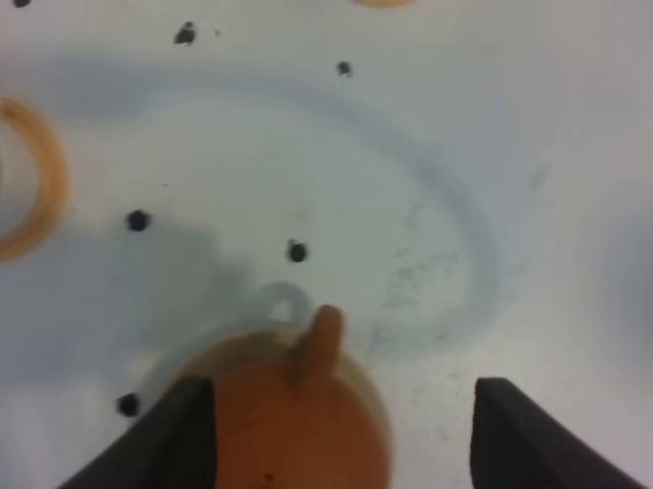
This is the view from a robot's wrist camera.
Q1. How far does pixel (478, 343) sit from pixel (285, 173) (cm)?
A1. I'd say 11.5 centimetres.

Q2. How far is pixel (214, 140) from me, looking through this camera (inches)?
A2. The camera is 11.1 inches from pixel (214, 140).

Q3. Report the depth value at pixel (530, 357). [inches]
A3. Depth: 10.9 inches.

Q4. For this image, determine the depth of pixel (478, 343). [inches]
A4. 10.9 inches or so.

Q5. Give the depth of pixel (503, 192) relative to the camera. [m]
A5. About 0.280 metres.

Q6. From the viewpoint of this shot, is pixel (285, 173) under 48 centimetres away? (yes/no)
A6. yes

